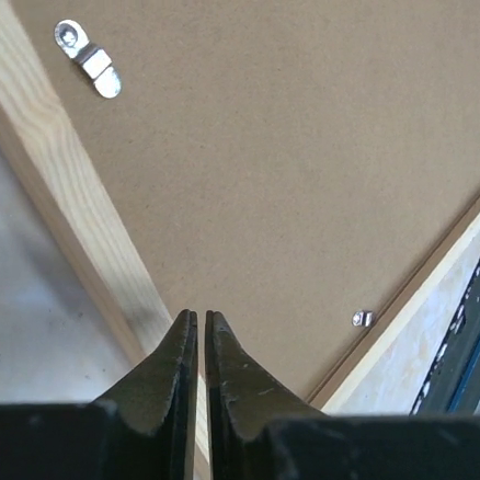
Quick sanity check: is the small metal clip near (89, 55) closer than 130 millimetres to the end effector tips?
Yes

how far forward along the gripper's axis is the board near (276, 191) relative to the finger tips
7.6 centimetres

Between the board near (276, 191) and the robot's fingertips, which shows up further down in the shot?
The robot's fingertips

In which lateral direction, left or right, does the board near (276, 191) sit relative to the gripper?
Right

